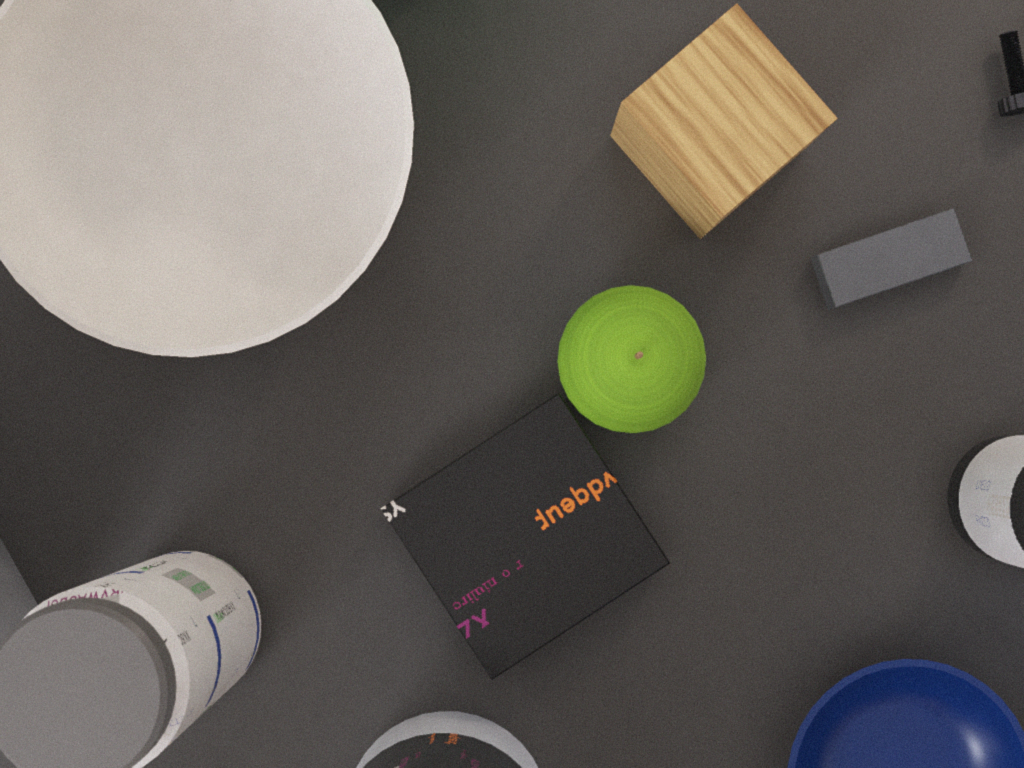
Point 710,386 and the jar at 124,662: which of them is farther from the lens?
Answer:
point 710,386
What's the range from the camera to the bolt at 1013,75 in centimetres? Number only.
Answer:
56.5
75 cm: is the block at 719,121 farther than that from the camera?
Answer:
No
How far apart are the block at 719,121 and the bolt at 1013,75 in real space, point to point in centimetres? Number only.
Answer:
14.6
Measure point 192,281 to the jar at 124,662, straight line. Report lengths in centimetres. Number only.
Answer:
19.5
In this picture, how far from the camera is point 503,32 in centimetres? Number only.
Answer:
57.8
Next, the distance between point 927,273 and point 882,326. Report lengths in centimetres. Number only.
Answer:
3.0
